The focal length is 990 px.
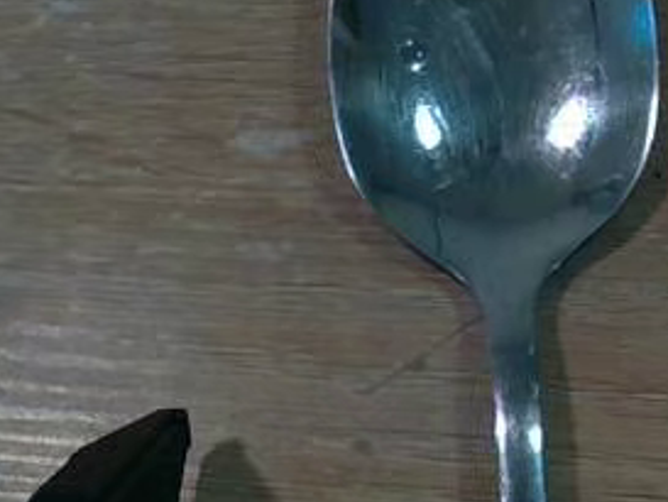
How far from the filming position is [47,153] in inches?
5.07

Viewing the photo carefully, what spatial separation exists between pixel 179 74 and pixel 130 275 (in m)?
0.03

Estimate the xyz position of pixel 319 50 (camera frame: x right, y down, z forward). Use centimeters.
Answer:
(-0.2, -2.5, 12.9)

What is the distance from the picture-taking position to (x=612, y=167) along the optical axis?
0.359 feet

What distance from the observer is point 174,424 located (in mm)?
100

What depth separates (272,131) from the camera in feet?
0.41

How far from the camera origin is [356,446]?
10.7 cm

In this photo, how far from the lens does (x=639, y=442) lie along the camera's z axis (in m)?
0.10

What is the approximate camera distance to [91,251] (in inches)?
4.82

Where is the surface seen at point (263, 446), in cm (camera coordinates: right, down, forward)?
(-0.8, 2.2, 10.9)

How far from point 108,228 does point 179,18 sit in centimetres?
3.1

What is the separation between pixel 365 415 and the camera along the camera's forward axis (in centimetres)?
10.9

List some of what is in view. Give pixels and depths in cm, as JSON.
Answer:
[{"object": "spoon", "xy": [495, 113], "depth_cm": 11.0}]
